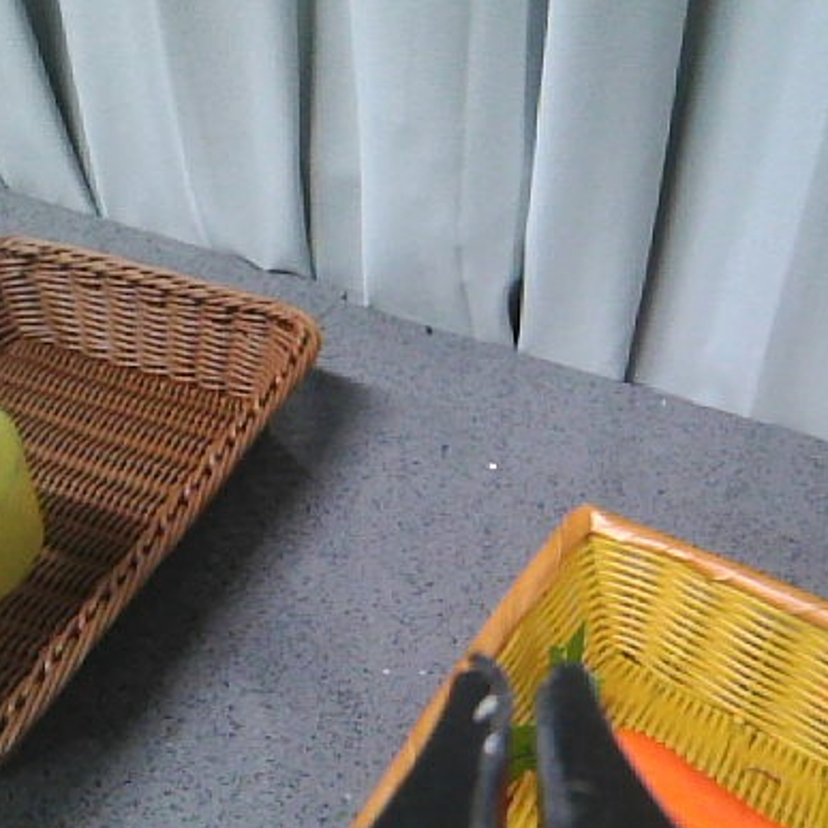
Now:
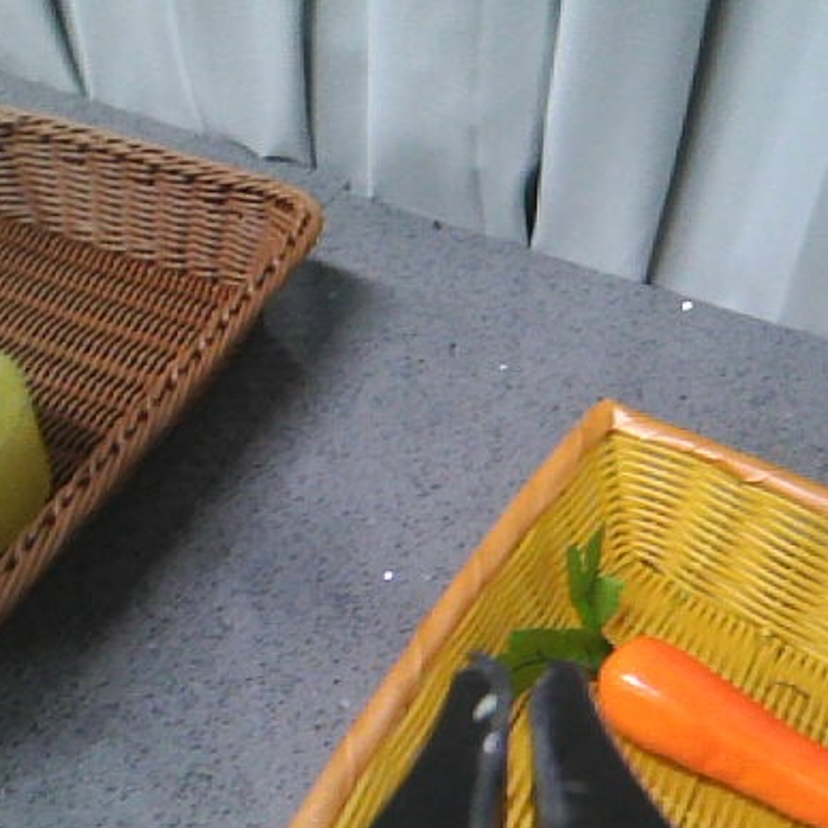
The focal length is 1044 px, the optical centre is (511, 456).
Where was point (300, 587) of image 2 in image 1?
[305, 685]
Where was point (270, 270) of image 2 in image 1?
[274, 387]
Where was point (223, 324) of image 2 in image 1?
[231, 440]
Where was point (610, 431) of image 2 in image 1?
[589, 533]
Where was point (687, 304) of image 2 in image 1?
[664, 402]
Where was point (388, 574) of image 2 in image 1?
[386, 670]
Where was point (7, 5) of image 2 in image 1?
[28, 136]
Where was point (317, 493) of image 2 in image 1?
[320, 593]
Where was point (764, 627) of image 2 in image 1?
[738, 716]
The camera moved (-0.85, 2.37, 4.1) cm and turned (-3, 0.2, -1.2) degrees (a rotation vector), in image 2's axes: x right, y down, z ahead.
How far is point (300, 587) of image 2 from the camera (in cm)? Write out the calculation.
Match in image 1: (305, 685)
Lens distortion: small
With the camera's turn undone = (305, 685) rotated by (3, -0.2, 1.2) degrees = (299, 624)
Parallax in y = 624 - 587 = 37 px
Pixels from centre = 624 - 456 = 168 px
Depth = (focal length * move down - pixels from centre * move ahead) / parallax = (1044 * 2.37 - 168 * 4.1) / 37 = (2474.28 - 688.8) / 37 = 1785.48 / 37 = 48.3 cm
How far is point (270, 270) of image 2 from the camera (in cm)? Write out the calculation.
Match in image 1: (274, 387)
Lens distortion: small
With the camera's turn undone = (274, 387) rotated by (3, -0.2, 1.2) degrees = (271, 327)
Parallax in y = 327 - 270 = 57 px
Pixels from centre = 327 - 456 = -129 px
Depth = (focal length * move down - pixels from centre * move ahead) / parallax = (1044 * 2.37 - (-129) * 4.1) / 57 = (2474.28 - (-528.9)) / 57 = 3003.18 / 57 = 52.7 cm
